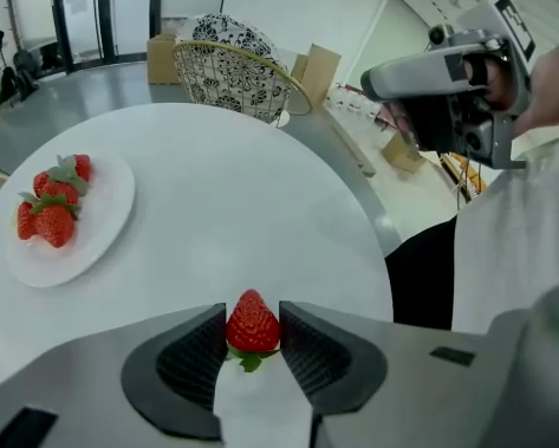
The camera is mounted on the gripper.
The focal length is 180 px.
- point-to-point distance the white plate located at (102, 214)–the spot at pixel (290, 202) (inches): 7
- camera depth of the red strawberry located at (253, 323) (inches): 4
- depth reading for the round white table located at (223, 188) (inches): 7
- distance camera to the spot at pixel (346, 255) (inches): 7
